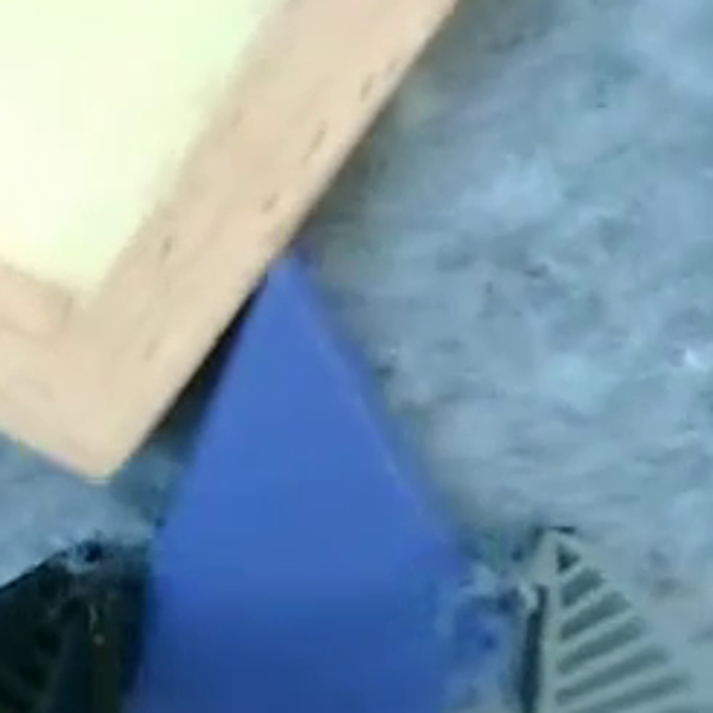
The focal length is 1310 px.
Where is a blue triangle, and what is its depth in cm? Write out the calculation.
Position in the image: (309, 566)
Edge pixels: (153, 544), (458, 632)
Size in the image = √((458 − 153)² + (632 − 544)²) = 317 px
Real size ≈ 2.8 cm
Distance = focal length × real size / size in the image = 1310 × 2.8 / 317 = 11.6 cm
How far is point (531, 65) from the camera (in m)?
0.101
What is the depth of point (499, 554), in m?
0.119
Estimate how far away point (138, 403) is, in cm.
10.5
